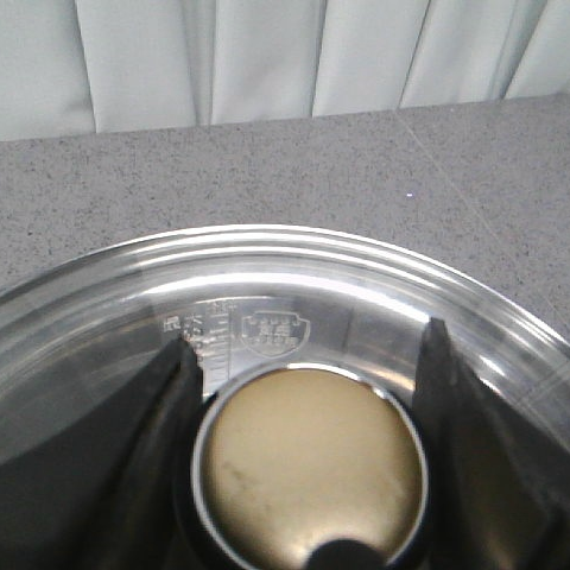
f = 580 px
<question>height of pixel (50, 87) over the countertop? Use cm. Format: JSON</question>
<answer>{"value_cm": 4.4}</answer>
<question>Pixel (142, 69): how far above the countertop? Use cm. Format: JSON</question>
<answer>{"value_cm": 5.6}</answer>
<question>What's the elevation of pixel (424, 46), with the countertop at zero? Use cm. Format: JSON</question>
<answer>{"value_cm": 6.3}</answer>
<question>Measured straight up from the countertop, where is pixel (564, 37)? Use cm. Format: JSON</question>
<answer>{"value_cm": 6.5}</answer>
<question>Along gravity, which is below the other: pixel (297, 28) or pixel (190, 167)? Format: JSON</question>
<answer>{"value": "pixel (190, 167)"}</answer>
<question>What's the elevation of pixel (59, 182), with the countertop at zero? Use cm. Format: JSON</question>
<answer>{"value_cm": 0.0}</answer>
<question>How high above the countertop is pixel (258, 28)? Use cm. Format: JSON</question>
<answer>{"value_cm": 8.3}</answer>
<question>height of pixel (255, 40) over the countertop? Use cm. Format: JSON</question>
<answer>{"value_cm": 7.4}</answer>
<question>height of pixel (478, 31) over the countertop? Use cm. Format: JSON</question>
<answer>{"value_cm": 7.4}</answer>
